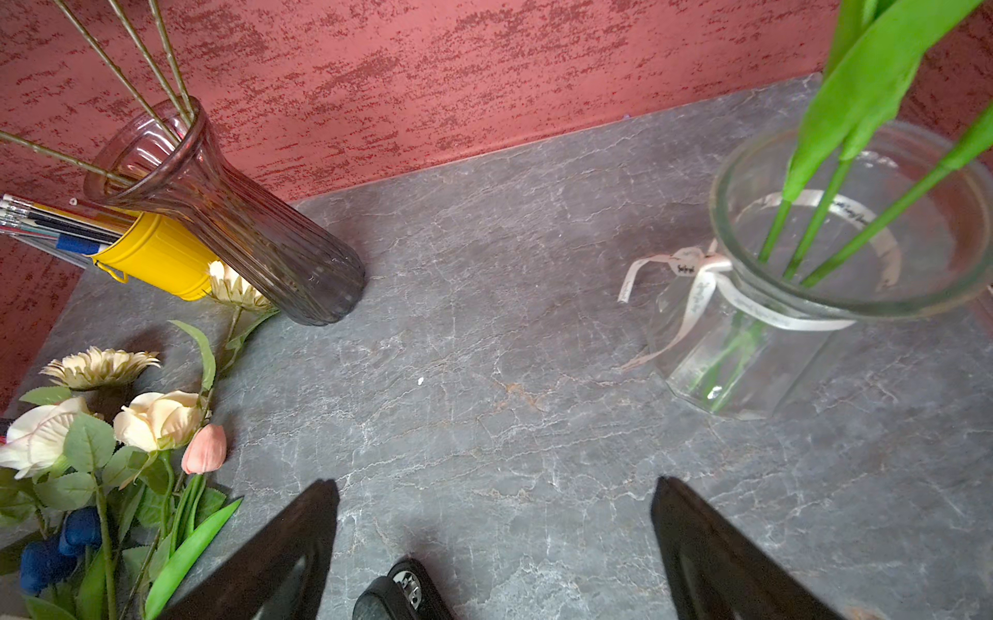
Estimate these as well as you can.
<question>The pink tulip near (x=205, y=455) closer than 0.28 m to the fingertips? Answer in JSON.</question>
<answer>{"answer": false}</answer>
